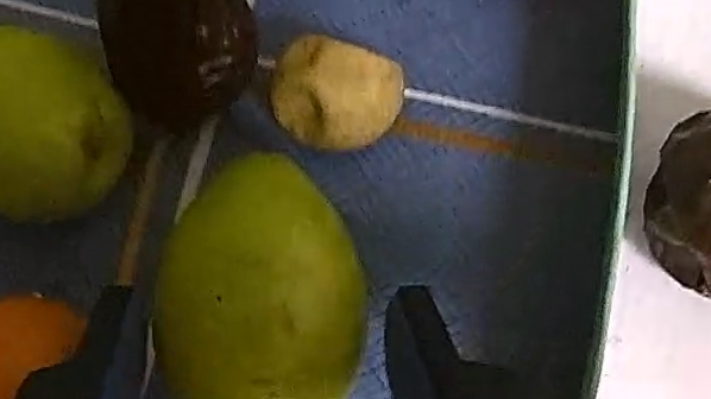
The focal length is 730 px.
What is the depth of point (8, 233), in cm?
15.9
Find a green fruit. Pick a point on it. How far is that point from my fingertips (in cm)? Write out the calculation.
Where the fingertips would meet: pixel (264, 318), depth ≈ 12.9 cm
Green fruit: pixel (258, 280), depth ≈ 11.4 cm
Forward = object depth − fingertip depth = 11.4 − 12.9 = -1.5 cm
Right of the fingertips ≈ -0.1 cm
Down from the fingertips ≈ -1.1 cm
Total distance = √(forward² + right² + down²) = √((-1.5)² + (-0.1)² + (-1.1)²) = 1.9 cm
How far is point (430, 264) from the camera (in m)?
0.142
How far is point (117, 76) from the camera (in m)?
0.143
